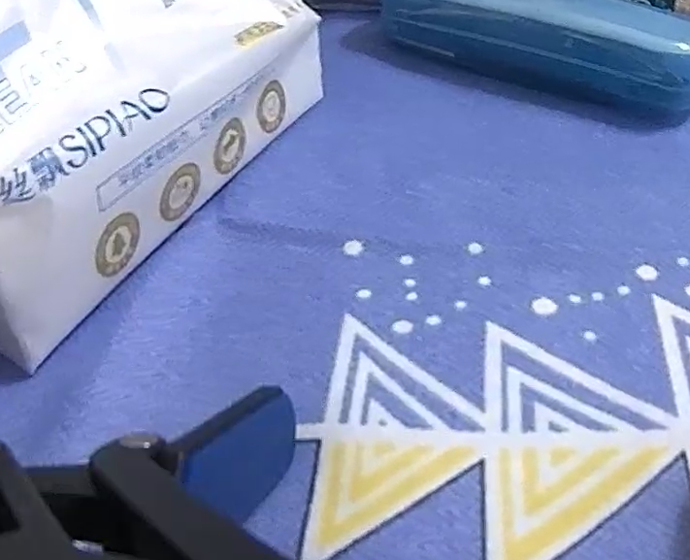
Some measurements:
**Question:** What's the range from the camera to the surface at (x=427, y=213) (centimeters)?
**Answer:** 21.7 cm or so.

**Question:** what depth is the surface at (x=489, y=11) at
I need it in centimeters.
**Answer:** Depth: 27.2 cm.

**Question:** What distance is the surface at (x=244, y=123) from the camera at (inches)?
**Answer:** 8.9 in from the camera.

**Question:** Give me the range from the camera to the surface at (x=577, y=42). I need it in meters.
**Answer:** Approximately 0.257 m.

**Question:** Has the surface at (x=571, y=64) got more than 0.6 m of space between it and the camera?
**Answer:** nope

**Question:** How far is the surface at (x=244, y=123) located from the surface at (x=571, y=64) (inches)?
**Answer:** ~5.1 in

